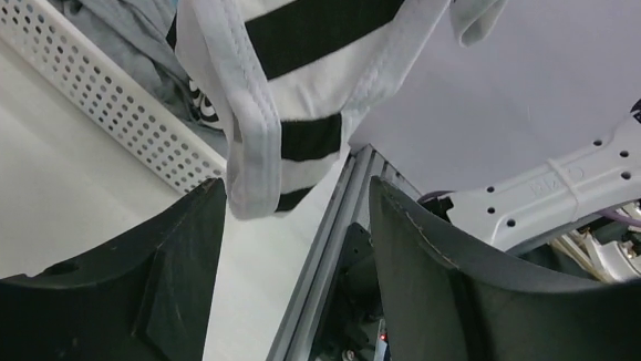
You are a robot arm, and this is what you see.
The basket at (22,17), left or right of the fingertips, and how much?
=> It comes to 22.2 cm left.
Would the hand remain short of the basket at (22,17) following a 41 cm forward move along its axis?
=> Nope.
